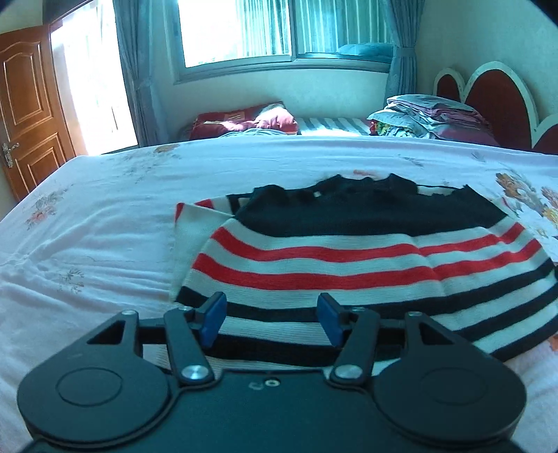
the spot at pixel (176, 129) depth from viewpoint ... 180.6 cm
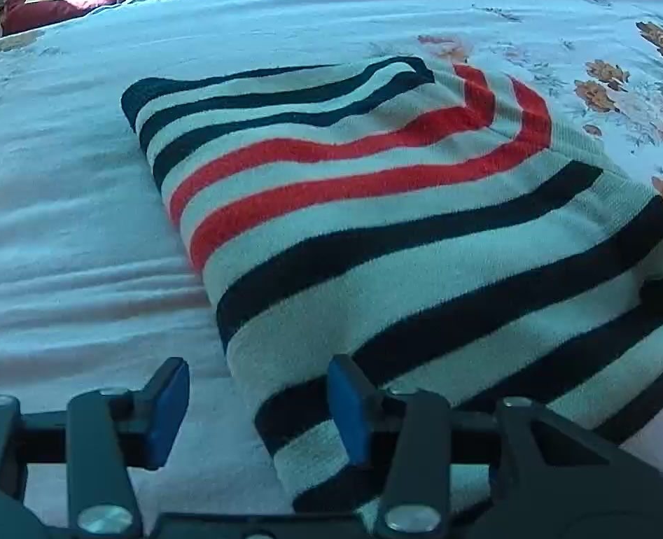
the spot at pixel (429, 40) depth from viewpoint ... 45.7 cm
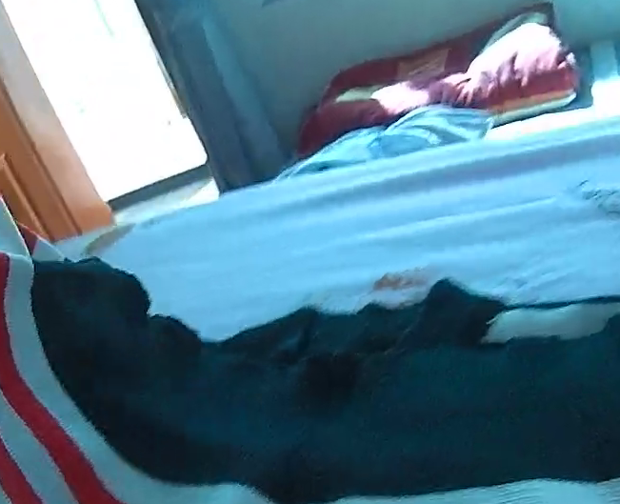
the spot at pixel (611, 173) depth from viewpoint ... 43.5 cm
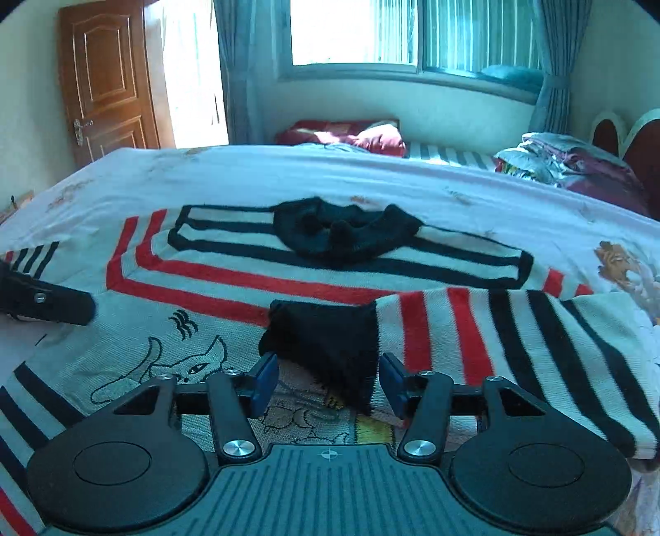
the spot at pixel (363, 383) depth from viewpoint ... 16.9 cm
